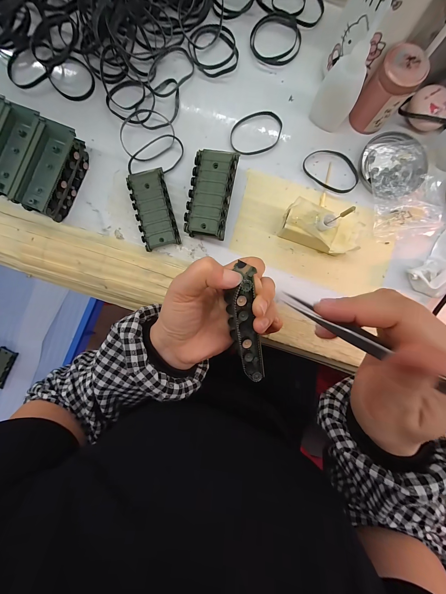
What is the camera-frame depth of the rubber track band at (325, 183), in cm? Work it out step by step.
Edges: (303, 171), (357, 172)
True size across the line of sight ≈ 6.7 cm
Apparent size = √((357 - 303)² + (172 - 171)²) = 54 px
Focal length ≈ 230 px
Depth = focal length × true size / apparent size = 230 × 6.7 / 54 = 28.5 cm
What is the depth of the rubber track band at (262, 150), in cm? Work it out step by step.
Edges: (230, 133), (281, 133)
True size across the line of sight ≈ 6.4 cm
Apparent size = 281 - 230 = 51 px
Depth = focal length × true size / apparent size = 230 × 6.4 / 51 = 28.9 cm
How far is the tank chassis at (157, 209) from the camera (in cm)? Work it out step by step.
Edges: (143, 171), (162, 246)
True size across the line of sight ≈ 9.4 cm
Apparent size = √((162 - 143)² + (246 - 171)²) = 77 px
Depth = focal length × true size / apparent size = 230 × 9.4 / 77 = 28.1 cm
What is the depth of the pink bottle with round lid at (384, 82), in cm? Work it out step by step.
Edges: (419, 46), (359, 133)
True size across the line of sight ≈ 11.7 cm
Apparent size = √((419 - 359)² + (133 - 46)²) = 106 px
Depth = focal length × true size / apparent size = 230 × 11.7 / 106 = 25.4 cm
